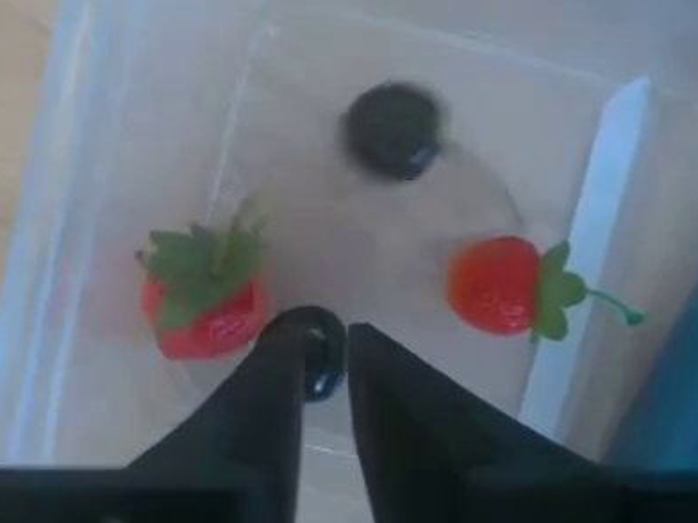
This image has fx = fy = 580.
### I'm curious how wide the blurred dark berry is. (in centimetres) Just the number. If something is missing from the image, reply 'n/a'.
2.7

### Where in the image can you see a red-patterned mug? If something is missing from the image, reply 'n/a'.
n/a

